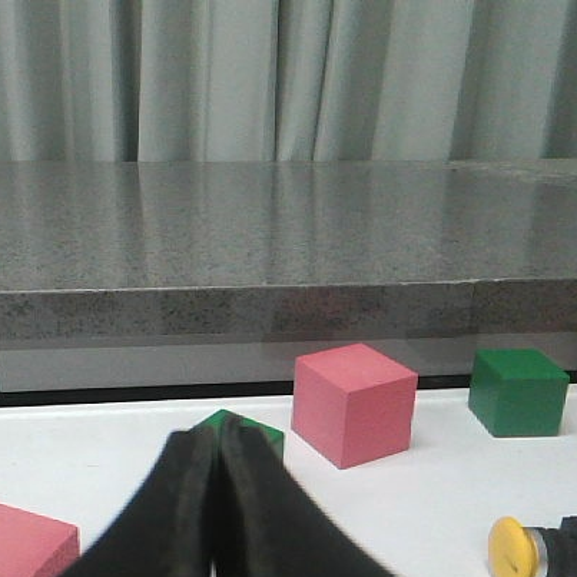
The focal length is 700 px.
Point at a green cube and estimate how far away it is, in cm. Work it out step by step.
Pixel: (517, 397)
Edge pixels: (519, 350), (519, 435)
Size in pixels = 435 − 350 = 85 px
Physical size ≈ 6.3 cm
Depth = focal length × physical size / size in pixels = 700 × 6.3 / 85 = 51.9 cm
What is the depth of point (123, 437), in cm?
50.5
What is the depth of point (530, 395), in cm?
49.6
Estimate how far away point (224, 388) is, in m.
0.565
